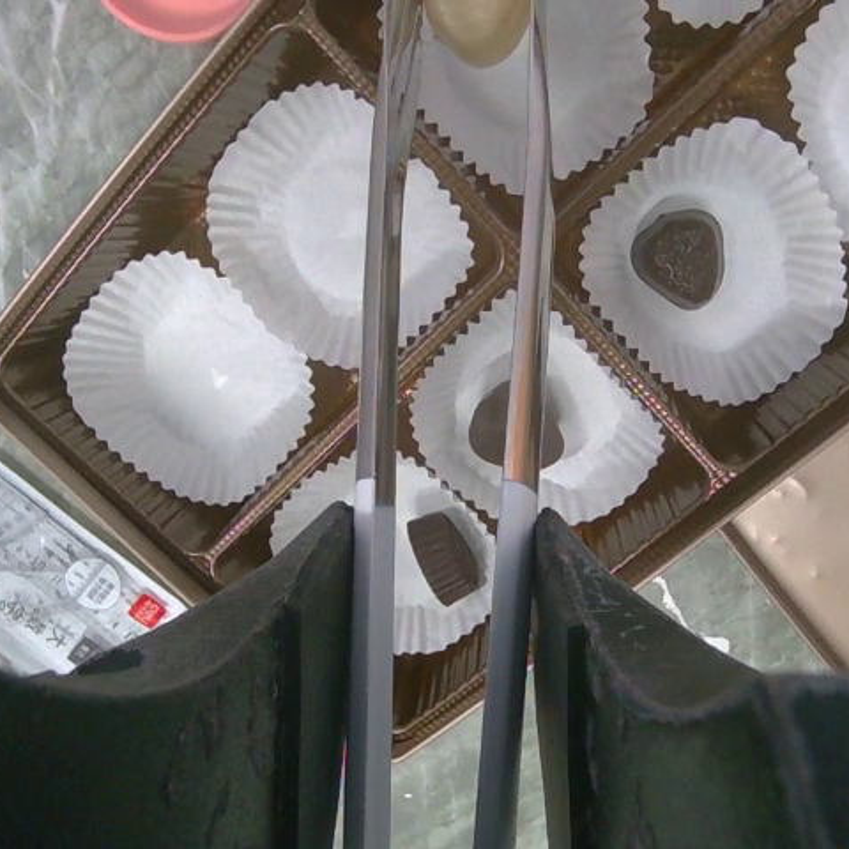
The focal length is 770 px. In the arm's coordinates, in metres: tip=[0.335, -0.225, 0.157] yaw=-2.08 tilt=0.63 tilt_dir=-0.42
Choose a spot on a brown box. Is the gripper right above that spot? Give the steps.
Brown box: pixel (16, 381)
Where the gripper would land: (486, 390)
Error right in the picture: about -0.156 m
Error up in the picture: about 0.003 m
Picture right, in the arm's axes = (cos(yaw), sin(yaw)) = (cos(-2.08), sin(-2.08)) = (-0.487, -0.873)
Picture up, in the arm's axes = (-sin(yaw), cos(yaw)) = (0.873, -0.487)
Move = error right * picture right + error up * picture up = -0.156 * (-0.487, -0.873) + 0.003 * (0.873, -0.487) = (0.079, 0.135) m
Goal = tip + move = (0.335, -0.225) + (0.079, 0.135) = (0.414, -0.090) m
Distance to move = sqrt(0.079^2 + 0.135^2) = 0.156 m
Lined up (within 0.02 m)? 0.156 >= 0.02, so no
